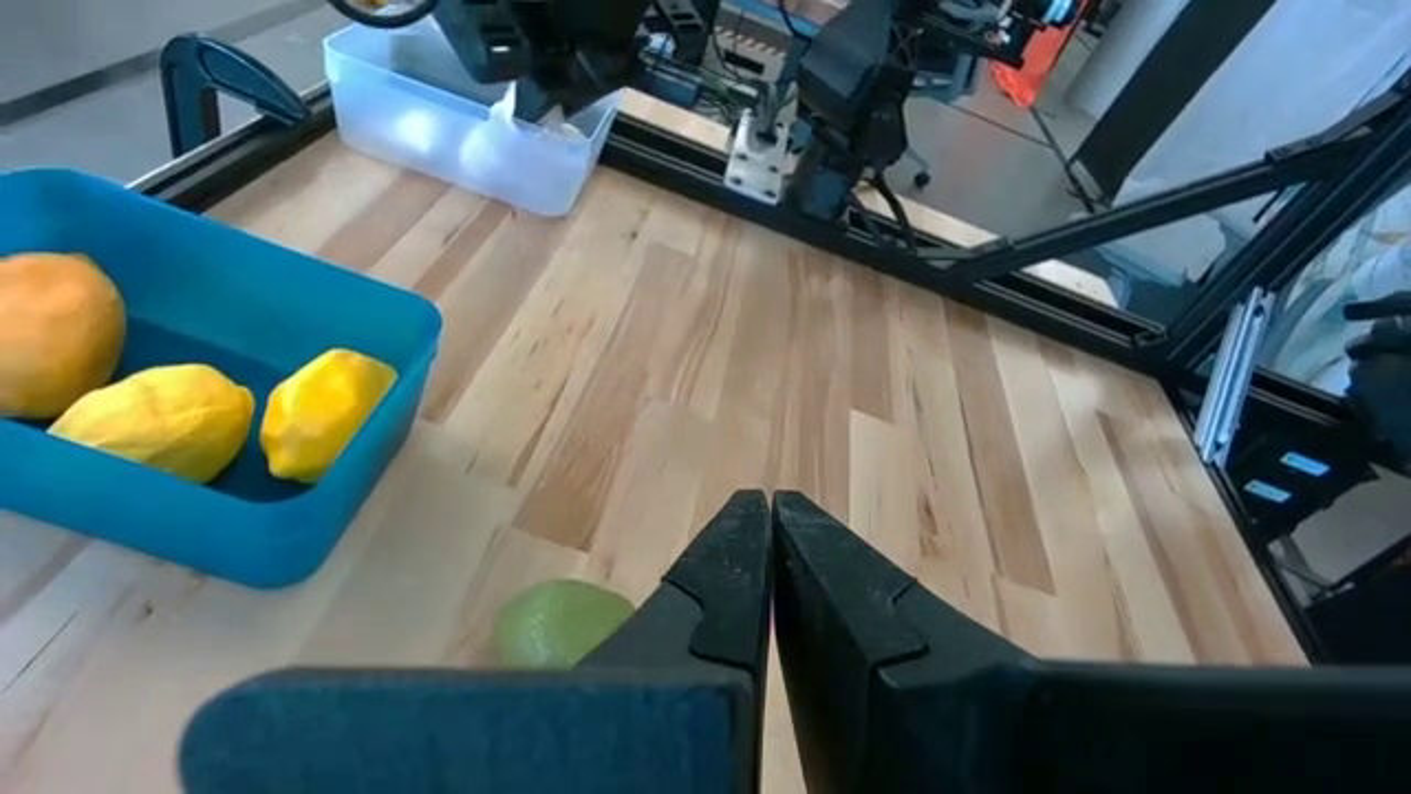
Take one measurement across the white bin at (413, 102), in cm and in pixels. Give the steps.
Actual span ≈ 18.4 cm
Edges: (325, 60), (597, 156)
Span in the image = √((597 - 325)² + (156 - 60)²) = 288 px
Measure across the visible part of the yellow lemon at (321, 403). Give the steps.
Actual span ≈ 5.9 cm
Edges: (269, 471), (359, 354)
Span in the image = √((359 - 269)² + (471 - 354)²) = 148 px
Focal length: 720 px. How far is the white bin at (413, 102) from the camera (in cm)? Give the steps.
Depth = focal length · actual span / span in the image = 720 · 18.4 / 288 = 46.0 cm
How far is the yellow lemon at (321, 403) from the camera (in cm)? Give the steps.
Depth = focal length · actual span / span in the image = 720 · 5.9 / 148 = 28.7 cm
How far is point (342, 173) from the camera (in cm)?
47.9
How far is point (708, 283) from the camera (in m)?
0.529
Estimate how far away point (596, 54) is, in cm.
44.0
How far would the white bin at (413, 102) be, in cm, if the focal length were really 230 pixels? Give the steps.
Depth = focal length · actual span / span in the image = 230 · 18.4 / 288 = 14.7 cm
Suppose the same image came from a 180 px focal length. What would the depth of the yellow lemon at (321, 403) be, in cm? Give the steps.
Depth = focal length · actual span / span in the image = 180 · 5.9 / 148 = 7.2 cm
